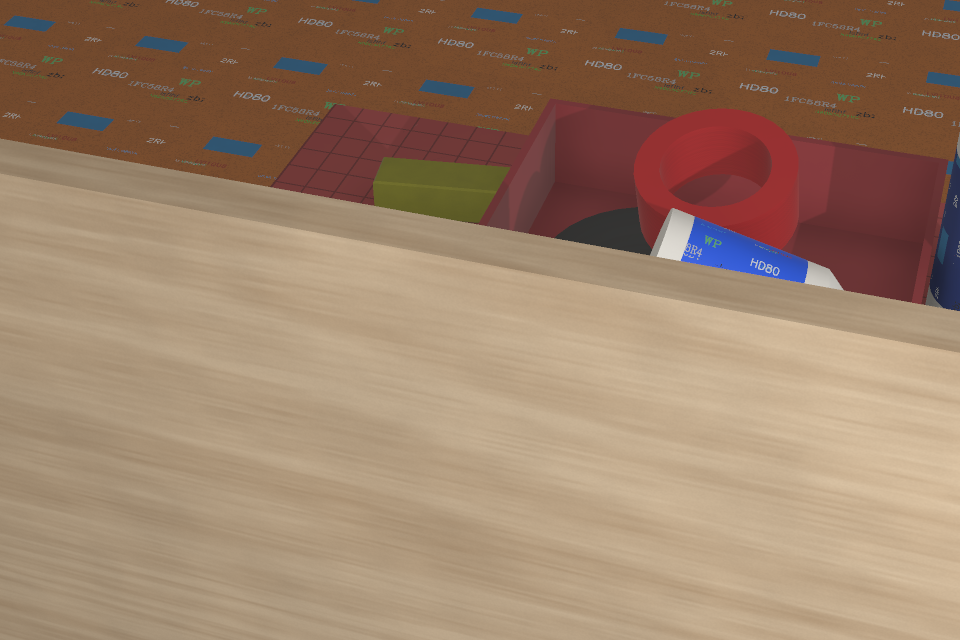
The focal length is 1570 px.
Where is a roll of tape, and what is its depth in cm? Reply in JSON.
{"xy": [721, 153], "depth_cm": 111.5}
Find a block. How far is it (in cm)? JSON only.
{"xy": [437, 187], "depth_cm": 120.0}
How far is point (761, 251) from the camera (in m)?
1.003
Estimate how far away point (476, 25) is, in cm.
339.5
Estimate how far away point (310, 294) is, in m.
0.538
